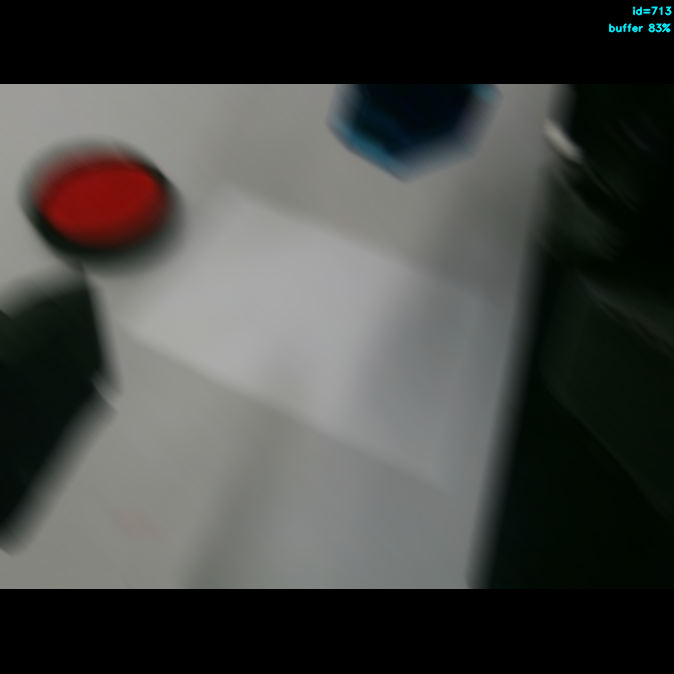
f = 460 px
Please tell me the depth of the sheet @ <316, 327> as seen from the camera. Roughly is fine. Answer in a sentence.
I'd estimate 210 mm.
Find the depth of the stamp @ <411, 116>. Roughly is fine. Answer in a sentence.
The camera is 115 mm from the stamp @ <411, 116>.
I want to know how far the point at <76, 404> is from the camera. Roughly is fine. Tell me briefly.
71 mm, roughly.
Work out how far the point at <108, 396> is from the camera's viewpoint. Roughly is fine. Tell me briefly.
Looks like 173 mm.
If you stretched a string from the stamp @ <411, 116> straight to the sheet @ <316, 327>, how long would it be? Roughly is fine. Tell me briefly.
Around 111 mm, point to point.
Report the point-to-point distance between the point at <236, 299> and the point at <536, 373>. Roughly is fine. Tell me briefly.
148 mm
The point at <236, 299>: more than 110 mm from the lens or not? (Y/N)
Y.
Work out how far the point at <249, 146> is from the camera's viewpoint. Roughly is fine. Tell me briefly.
Estimated at 269 mm.
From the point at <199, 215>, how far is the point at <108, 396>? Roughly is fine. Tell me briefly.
107 mm
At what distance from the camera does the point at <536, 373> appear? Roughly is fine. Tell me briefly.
Close to 229 mm.
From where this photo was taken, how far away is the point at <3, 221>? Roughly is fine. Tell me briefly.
Estimated at 207 mm.
